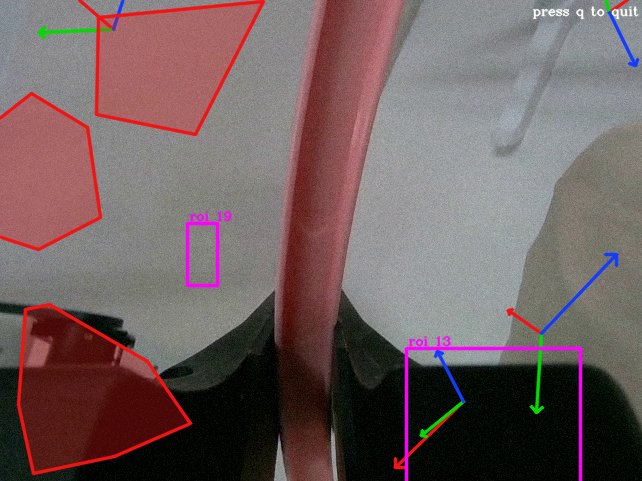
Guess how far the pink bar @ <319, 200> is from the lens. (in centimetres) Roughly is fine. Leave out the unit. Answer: 8
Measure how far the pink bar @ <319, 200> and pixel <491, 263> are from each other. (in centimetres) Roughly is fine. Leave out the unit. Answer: 43
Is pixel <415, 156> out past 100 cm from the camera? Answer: no
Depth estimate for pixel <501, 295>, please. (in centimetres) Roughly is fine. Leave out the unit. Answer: 44
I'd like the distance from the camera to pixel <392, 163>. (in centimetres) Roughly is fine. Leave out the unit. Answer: 67
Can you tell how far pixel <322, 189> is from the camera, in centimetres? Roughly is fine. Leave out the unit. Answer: 8
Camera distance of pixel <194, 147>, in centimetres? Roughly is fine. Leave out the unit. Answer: 67
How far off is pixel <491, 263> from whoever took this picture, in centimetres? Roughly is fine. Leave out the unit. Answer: 47
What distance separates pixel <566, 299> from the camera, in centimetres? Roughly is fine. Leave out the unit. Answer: 32
